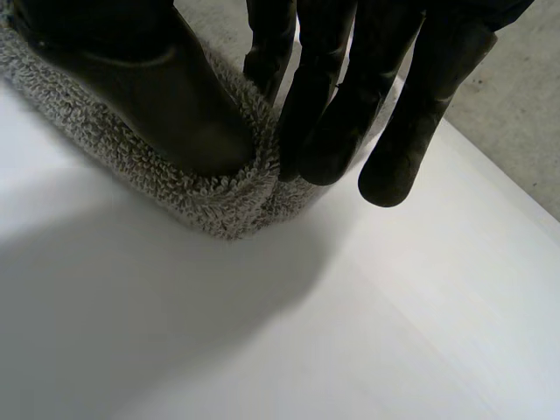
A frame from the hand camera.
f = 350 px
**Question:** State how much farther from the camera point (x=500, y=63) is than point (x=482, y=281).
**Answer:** ~321 mm

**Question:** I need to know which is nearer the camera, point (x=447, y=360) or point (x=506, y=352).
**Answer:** Point (x=447, y=360)

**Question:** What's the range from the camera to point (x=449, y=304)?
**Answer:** ~192 mm

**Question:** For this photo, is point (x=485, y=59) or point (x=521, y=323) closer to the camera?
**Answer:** Point (x=521, y=323)

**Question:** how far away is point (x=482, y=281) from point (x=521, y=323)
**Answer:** ~35 mm

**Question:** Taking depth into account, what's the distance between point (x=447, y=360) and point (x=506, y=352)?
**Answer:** ~60 mm

